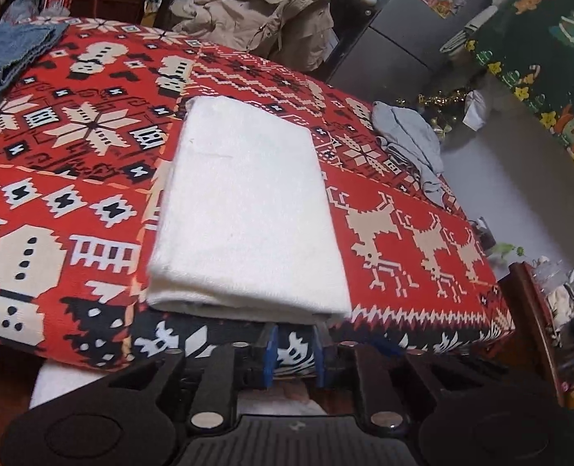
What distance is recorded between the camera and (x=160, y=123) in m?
0.293

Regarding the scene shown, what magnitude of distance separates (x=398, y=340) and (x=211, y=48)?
566 mm

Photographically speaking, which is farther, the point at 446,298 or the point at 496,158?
the point at 496,158

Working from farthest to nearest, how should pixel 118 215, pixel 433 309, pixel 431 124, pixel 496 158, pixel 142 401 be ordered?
pixel 431 124 → pixel 496 158 → pixel 433 309 → pixel 118 215 → pixel 142 401

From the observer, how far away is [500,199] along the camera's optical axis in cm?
106.5

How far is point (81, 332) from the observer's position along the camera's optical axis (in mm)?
150

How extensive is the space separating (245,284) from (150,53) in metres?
0.421

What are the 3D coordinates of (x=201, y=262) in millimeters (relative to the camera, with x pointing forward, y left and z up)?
(171, 49, -16)

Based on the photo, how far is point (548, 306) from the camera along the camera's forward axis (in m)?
0.556

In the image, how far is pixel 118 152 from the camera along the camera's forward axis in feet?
0.801

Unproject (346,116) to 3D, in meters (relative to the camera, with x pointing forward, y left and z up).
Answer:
(0.538, -0.109, 0.221)

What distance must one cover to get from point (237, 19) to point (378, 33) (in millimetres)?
833

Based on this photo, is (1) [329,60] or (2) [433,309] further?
(1) [329,60]

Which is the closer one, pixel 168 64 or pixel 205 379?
pixel 205 379

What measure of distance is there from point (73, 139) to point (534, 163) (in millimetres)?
1398

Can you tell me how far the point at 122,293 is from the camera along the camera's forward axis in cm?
17.8

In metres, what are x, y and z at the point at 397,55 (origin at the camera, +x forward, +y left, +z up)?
(1.352, -0.575, 0.967)

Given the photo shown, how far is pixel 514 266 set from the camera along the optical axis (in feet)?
2.076

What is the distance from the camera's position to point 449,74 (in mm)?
1336

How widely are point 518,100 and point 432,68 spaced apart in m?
0.646

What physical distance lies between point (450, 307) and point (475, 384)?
1.042ft

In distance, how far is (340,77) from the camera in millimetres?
1479

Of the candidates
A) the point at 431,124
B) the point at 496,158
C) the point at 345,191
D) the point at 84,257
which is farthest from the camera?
the point at 431,124
